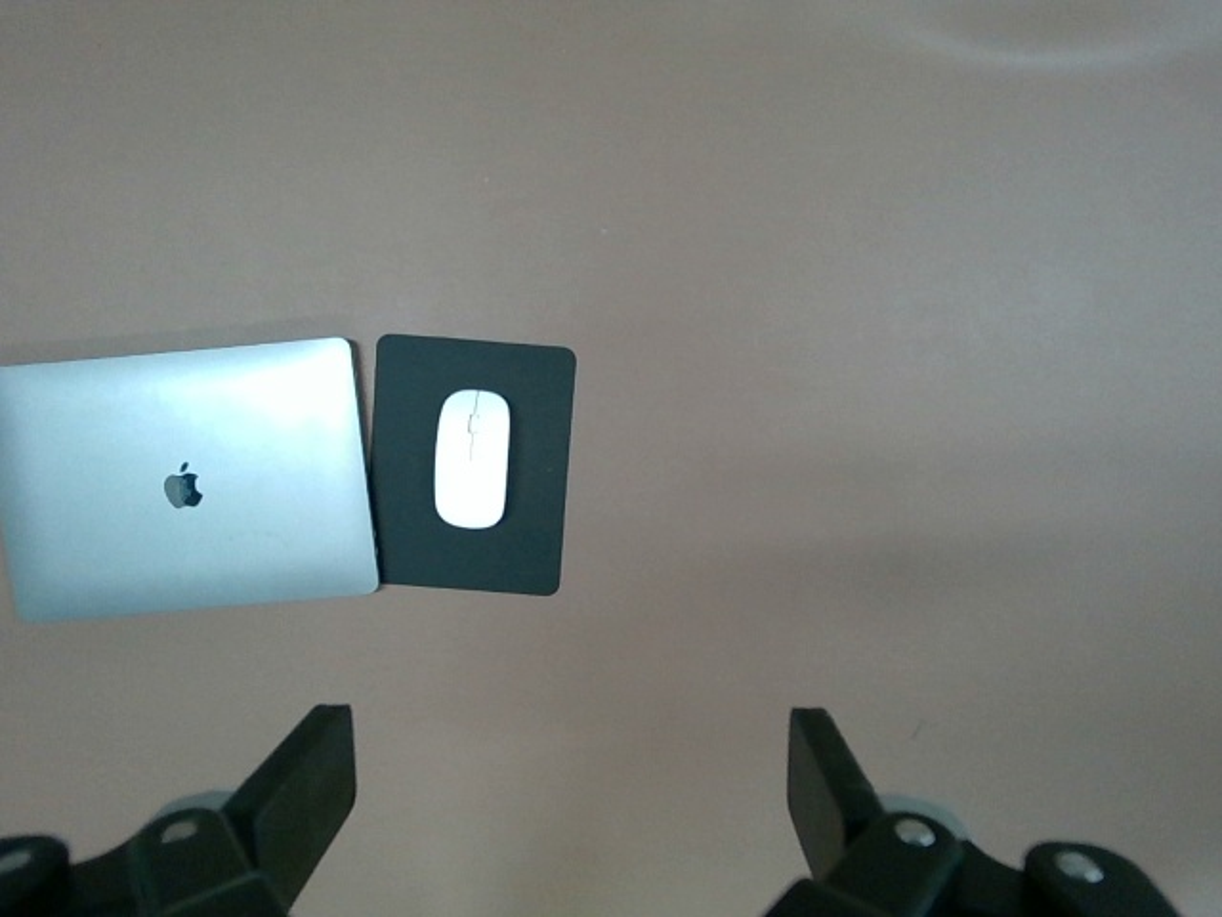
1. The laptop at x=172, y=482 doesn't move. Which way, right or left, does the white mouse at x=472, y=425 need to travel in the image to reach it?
Left
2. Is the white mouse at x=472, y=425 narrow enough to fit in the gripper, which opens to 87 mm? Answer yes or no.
Yes
